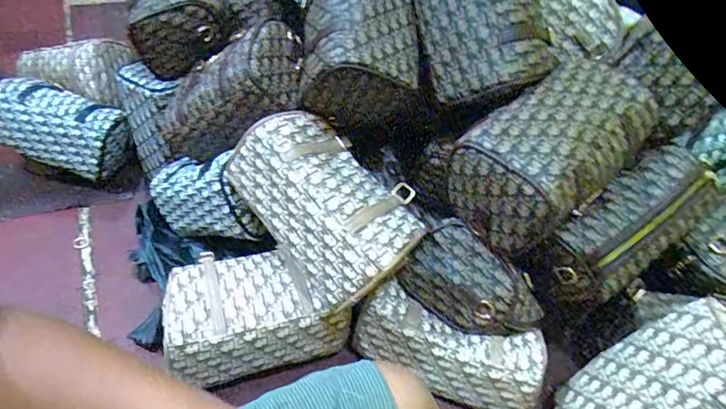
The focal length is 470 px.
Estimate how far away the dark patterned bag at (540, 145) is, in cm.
51.9
